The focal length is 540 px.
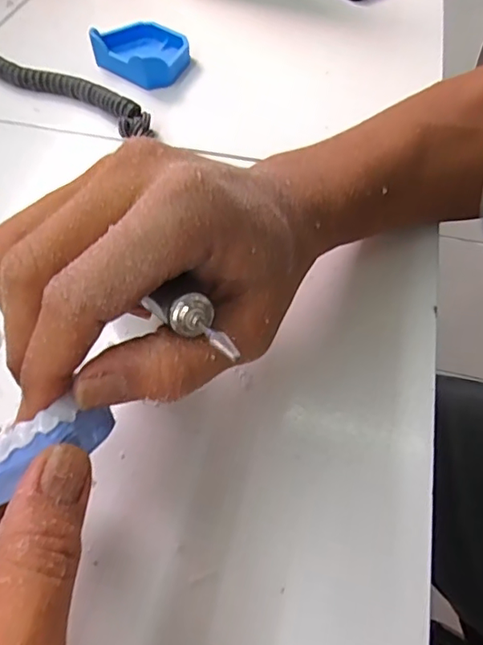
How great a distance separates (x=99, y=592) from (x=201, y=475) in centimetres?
5.9

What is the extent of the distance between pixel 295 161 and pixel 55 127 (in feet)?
0.75

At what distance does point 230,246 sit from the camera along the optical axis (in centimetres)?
17.7

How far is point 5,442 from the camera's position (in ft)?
0.56

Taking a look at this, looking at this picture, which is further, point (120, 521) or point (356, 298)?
point (356, 298)

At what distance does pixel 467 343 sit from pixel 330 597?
1135mm

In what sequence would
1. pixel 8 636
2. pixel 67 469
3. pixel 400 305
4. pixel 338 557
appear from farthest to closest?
pixel 400 305, pixel 338 557, pixel 67 469, pixel 8 636

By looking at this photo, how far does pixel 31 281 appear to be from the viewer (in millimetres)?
172

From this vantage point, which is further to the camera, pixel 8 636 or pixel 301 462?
pixel 301 462

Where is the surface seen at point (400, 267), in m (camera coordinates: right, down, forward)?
(0.092, -0.033, 0.310)

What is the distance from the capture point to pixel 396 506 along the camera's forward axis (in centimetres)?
24.3

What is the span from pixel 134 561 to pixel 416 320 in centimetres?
18.2

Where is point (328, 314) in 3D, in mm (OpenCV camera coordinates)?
(48, -6, 296)

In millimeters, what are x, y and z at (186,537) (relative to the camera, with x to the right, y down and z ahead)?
(-22, 87, 231)

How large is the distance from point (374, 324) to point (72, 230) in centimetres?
17.6

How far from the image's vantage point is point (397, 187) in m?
0.26

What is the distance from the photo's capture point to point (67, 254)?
0.17 meters

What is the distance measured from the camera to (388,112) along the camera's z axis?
299 mm

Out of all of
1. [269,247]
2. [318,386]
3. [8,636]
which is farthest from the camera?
[318,386]

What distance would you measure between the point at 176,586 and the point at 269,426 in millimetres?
76

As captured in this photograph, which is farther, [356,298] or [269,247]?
[356,298]

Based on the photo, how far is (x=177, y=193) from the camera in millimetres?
162

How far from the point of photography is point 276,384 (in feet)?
0.87
